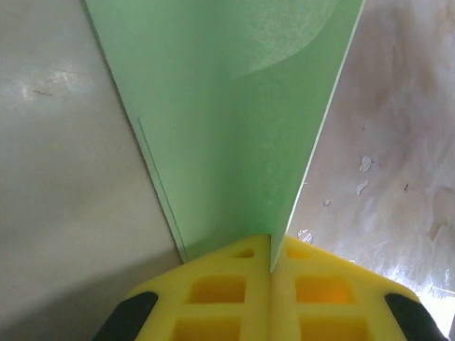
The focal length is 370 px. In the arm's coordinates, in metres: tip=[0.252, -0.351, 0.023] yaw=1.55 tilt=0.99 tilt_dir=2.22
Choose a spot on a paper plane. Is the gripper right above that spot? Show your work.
Paper plane: at (246, 33)
Spot straight below the gripper: (247, 248)
Gap right in the image ≈ -0.004 m
Gap up in the image ≈ 0.058 m
Image right, in the arm's axes = (cos(yaw), sin(yaw)) = (cos(1.55), sin(1.55)) = (0.021, 1.000)
Image up, in the arm's axes = (-sin(yaw), cos(yaw)) = (-1.000, 0.021)
Move = gap right × image right + gap up × image up = -0.004 × (0.021, 1.000) + 0.058 × (-1.000, 0.021) = (-0.058, -0.003) m
Goal = tip + move = (0.252, -0.351) + (-0.058, -0.003) = (0.194, -0.354) m
Length of the move = √((-0.058)² + (-0.003)²) = 0.058 m
Lined up (within 0.02 m)? 0.058 ≥ 0.02, so no
